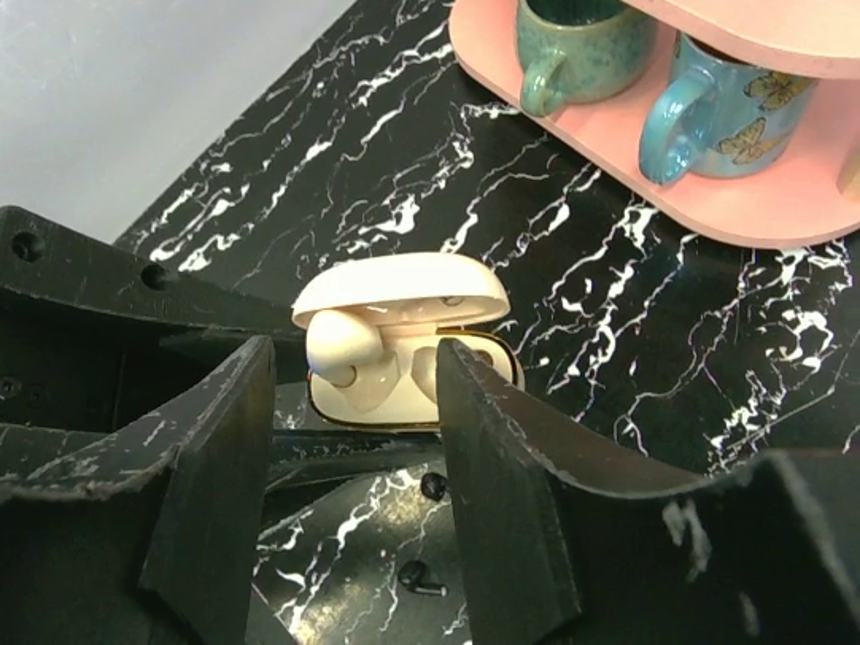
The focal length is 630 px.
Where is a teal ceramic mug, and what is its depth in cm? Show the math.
Pixel: (585, 45)
Edges: (516, 27), (629, 85)
Size in pixels = sqrt((629 - 516)^2 + (85 - 27)^2) = 127 px
Actual size ≈ 9.7 cm
Distance from the camera = focal length * actual size / size in pixels = 630 * 9.7 / 127 = 48.1 cm
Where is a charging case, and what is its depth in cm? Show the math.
Pixel: (420, 299)
Edges: (391, 255), (421, 424)
Size in pixels = sqrt((421 - 391)^2 + (424 - 255)^2) = 172 px
Actual size ≈ 4.2 cm
Distance from the camera = focal length * actual size / size in pixels = 630 * 4.2 / 172 = 15.4 cm
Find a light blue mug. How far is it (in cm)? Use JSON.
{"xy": [727, 113], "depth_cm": 38.0}
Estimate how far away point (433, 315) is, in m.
0.150
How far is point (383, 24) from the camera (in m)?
0.660
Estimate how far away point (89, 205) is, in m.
0.643
